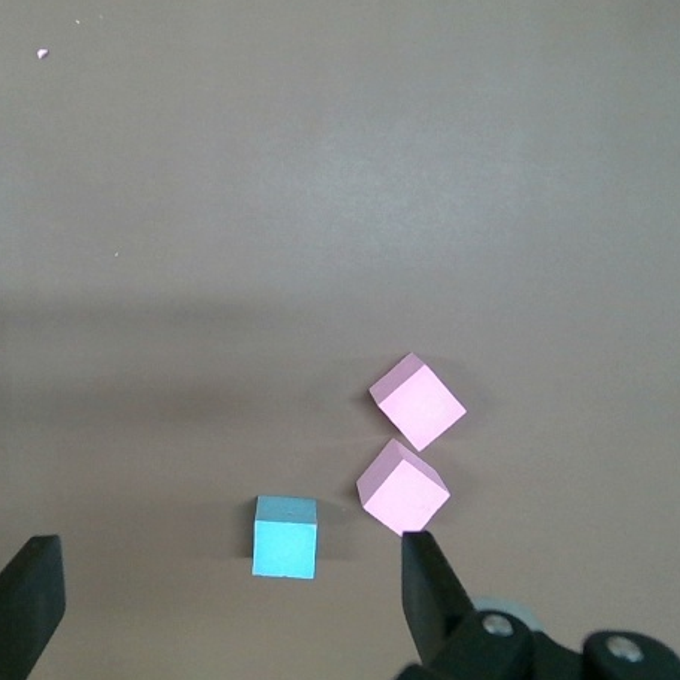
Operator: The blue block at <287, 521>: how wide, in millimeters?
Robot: I'd estimate 60 mm.
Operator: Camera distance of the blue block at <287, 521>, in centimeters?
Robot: 56.8 cm.
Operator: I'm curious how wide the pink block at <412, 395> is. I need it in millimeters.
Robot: About 75 mm across.
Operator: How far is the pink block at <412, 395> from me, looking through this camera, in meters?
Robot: The depth is 0.538 m.
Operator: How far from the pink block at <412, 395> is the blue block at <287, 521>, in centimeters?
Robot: Looks like 17.4 cm.
